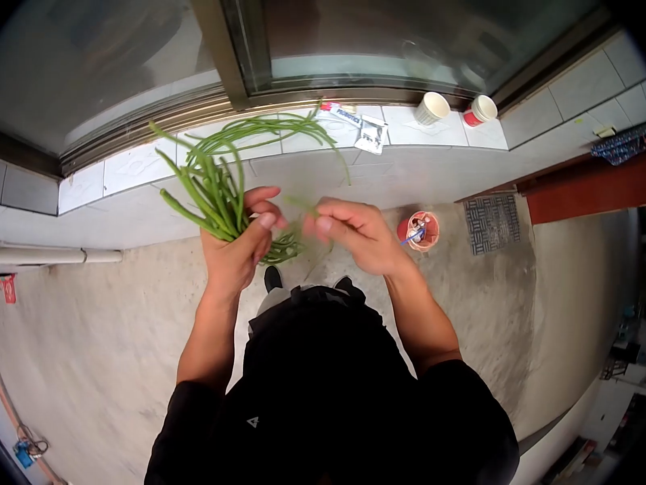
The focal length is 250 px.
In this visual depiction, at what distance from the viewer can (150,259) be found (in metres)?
1.528

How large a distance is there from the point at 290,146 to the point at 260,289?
1098 millimetres

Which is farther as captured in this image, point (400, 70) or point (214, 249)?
point (400, 70)

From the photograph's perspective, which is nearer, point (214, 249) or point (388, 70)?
point (214, 249)

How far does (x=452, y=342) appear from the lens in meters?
0.358

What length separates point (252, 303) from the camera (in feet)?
4.536

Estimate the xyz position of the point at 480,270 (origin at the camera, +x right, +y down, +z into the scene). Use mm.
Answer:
(1256, 220, 1682)

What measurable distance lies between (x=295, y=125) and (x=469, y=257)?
5.576 feet

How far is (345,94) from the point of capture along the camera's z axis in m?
0.521

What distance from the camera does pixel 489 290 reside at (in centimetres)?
169.4

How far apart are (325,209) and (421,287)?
175mm

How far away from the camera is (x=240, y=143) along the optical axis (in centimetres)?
50.8

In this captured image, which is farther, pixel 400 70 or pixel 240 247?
pixel 400 70

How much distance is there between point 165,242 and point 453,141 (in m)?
1.898

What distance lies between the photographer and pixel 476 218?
1.691 meters

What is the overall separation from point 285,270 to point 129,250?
48.47 inches

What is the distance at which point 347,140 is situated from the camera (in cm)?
52.8

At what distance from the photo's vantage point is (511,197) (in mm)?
1736

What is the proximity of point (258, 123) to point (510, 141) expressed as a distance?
2.483 feet

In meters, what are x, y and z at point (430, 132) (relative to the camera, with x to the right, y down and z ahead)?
(0.282, -0.284, 0.557)

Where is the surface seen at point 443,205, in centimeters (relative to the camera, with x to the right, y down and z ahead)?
(84.9, -25.8, 159.5)
